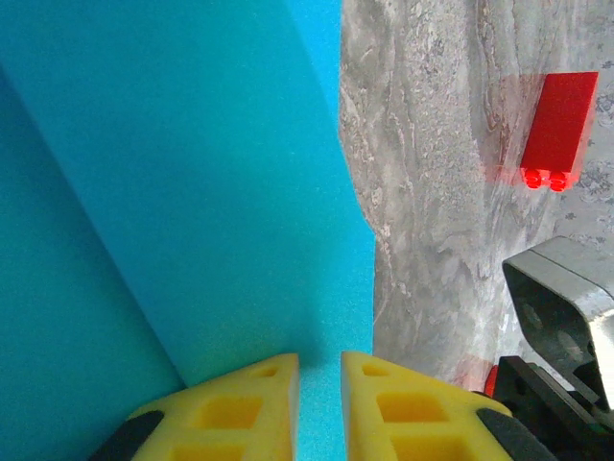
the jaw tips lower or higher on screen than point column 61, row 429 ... higher
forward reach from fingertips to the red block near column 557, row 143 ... 19.7 cm
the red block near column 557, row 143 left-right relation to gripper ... right
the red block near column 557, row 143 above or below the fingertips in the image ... above
